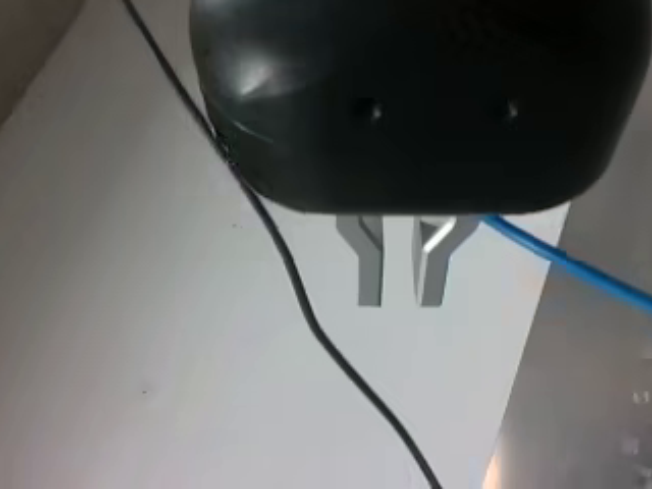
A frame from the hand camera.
Based on this photo, what's the distance between the spot at x=15, y=151 and the spot at x=23, y=373?
1. 51.0 cm 2. 24.3 cm 3. 11.6 cm
=> 2. 24.3 cm
I'm wondering how far the spot at x=622, y=461 is from the spot at x=506, y=353.
1. 6.3 cm 2. 12.9 cm
=> 1. 6.3 cm
Say the depth of the spot at x=15, y=151.
1. 57.2 cm 2. 124.5 cm
=> 1. 57.2 cm
From where the camera sits, does the spot at x=481, y=282 lie nearer than the spot at x=23, y=373?
1. Yes 2. No
=> 1. Yes
Estimate depth: the spot at x=404, y=237.
1. 18.0 cm 2. 9.8 cm 3. 33.0 cm 4. 5.4 cm
=> 3. 33.0 cm
Depth-wise, the spot at x=622, y=461 or the spot at x=506, y=353: which comes first?
1. the spot at x=622, y=461 2. the spot at x=506, y=353
=> 1. the spot at x=622, y=461
What's the distance from my viewpoint to the spot at x=426, y=418?
1. 8.9 cm 2. 27.1 cm 3. 15.5 cm
=> 2. 27.1 cm
what's the real distance the spot at x=404, y=237 to the spot at x=426, y=418
1. 5.1 cm 2. 10.0 cm 3. 7.1 cm
=> 2. 10.0 cm
